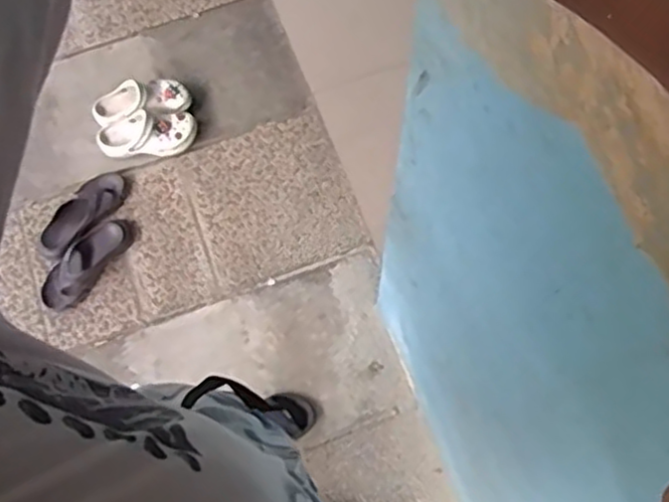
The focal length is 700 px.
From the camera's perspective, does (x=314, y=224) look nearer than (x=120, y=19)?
Yes

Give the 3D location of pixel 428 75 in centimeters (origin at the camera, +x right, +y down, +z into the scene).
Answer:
(9.3, -17.4, 68.3)

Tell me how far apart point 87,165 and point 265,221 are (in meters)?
0.502

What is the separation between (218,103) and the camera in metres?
1.886

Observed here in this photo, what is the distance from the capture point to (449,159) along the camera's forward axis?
0.706 metres

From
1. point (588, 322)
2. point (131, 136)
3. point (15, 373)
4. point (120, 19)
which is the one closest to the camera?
point (15, 373)

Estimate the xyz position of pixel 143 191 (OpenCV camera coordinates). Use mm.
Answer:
(-494, -157, 1836)

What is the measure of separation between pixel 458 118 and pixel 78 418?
47.2cm

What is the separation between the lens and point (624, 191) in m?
0.402

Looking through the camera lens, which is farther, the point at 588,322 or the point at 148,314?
the point at 148,314

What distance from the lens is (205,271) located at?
1777 millimetres

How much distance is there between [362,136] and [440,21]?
1.412 meters

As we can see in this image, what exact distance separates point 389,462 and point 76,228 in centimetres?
94.7

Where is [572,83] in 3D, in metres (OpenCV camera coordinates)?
(0.143, -0.101, 0.414)

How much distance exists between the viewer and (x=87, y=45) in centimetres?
199.8

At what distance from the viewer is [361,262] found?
1777 millimetres

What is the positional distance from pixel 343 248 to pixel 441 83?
1136 millimetres

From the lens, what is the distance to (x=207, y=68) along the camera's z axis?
6.663ft

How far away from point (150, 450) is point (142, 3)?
6.641 ft

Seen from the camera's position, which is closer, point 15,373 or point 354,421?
point 15,373

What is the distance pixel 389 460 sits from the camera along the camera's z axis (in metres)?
1.625

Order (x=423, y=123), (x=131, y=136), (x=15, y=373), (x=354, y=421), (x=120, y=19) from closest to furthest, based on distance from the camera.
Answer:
(x=15, y=373) → (x=423, y=123) → (x=354, y=421) → (x=131, y=136) → (x=120, y=19)

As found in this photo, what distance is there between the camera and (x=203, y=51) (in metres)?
2.024
